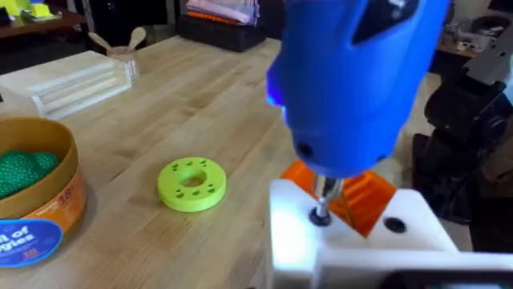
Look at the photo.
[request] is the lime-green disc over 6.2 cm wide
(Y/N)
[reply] Y
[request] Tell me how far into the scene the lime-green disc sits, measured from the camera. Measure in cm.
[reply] Looks like 40.9 cm.
